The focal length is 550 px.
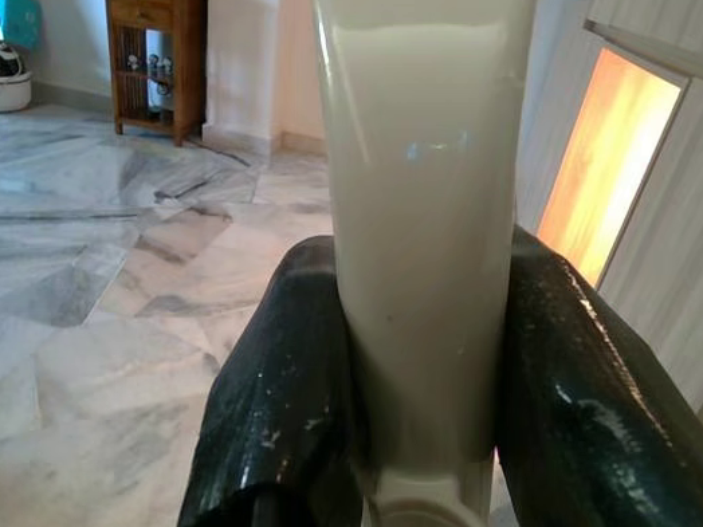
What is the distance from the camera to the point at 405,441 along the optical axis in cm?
6.8

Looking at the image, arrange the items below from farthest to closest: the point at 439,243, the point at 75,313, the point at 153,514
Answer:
the point at 75,313 → the point at 153,514 → the point at 439,243

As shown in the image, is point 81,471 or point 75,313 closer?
point 81,471

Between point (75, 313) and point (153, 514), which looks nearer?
point (153, 514)

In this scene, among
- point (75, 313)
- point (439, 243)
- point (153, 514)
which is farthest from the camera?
point (75, 313)

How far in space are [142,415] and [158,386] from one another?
0.080 metres

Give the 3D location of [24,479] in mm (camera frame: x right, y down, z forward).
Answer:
(-557, 368, 926)

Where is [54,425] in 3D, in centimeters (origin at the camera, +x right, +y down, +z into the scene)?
(-56.3, 30.8, 102.9)

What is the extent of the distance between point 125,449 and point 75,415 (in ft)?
0.464

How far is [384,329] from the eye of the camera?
63 mm

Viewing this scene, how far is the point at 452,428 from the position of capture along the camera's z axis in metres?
0.067

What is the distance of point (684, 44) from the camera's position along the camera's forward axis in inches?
33.80

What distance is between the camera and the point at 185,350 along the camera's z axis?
4.121 ft

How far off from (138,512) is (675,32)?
3.927ft

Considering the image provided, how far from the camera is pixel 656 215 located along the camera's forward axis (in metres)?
0.788

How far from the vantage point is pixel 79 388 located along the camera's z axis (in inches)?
43.95

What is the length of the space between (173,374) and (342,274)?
1207 millimetres

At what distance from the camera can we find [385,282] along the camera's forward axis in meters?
0.060

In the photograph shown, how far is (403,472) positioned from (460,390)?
1.4cm

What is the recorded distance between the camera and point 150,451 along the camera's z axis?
1.005 meters

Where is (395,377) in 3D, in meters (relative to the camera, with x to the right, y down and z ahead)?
(0.005, 0.014, 0.065)
